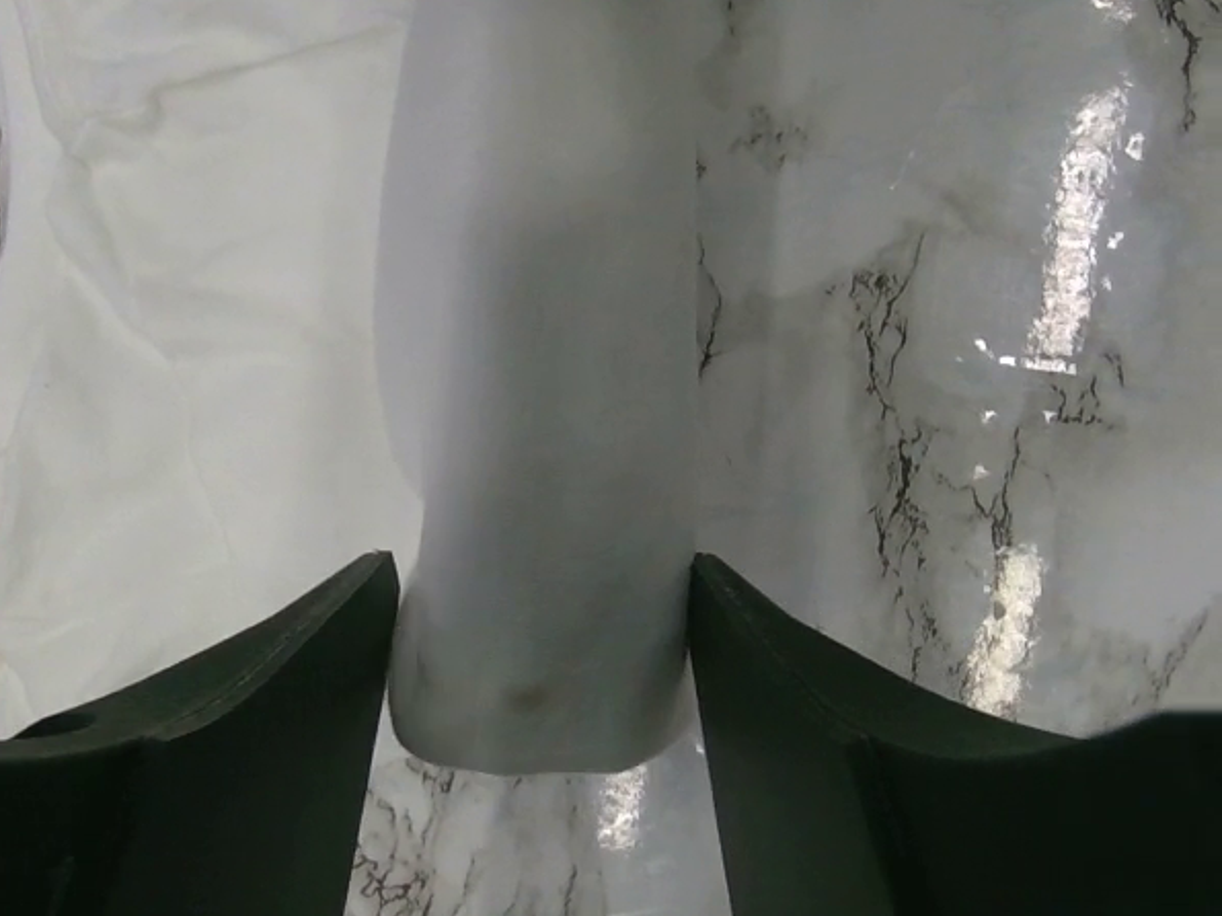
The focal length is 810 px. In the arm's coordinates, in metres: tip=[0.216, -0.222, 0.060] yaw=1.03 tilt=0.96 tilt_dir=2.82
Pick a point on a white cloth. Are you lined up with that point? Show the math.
White cloth: pixel (165, 461)
Where the gripper would land if lowered straight down: (535, 573)
Error right in the image: about -0.127 m
Error up in the image: about 0.027 m
Image right, in the arm's axes = (cos(yaw), sin(yaw)) = (cos(1.03), sin(1.03)) = (0.515, 0.857)
Image up, in the arm's axes = (-sin(yaw), cos(yaw)) = (-0.857, 0.515)
Move = error right * image right + error up * image up = -0.127 * (0.515, 0.857) + 0.027 * (-0.857, 0.515) = (-0.089, -0.095) m
Goal = tip + move = (0.216, -0.222) + (-0.089, -0.095) = (0.127, -0.317) m
Distance to move = sqrt((-0.089)^2 + (-0.095)^2) = 0.130 m
Lined up (within 0.02 m)? 0.130 >= 0.02, so no
